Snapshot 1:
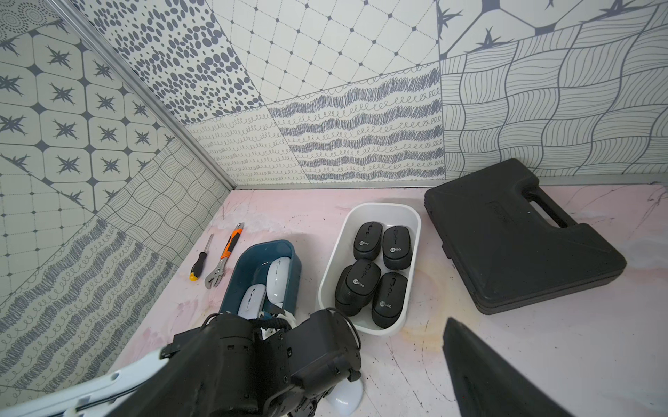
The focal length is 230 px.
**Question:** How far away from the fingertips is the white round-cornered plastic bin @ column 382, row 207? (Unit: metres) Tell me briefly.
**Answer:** Close to 0.443 meters.

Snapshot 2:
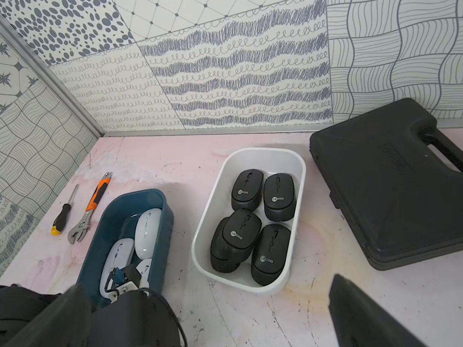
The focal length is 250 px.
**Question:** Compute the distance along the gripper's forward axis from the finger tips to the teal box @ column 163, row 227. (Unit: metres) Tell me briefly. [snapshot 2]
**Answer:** The teal box @ column 163, row 227: 0.321 meters.

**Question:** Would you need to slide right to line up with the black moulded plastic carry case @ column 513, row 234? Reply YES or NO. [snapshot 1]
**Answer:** YES

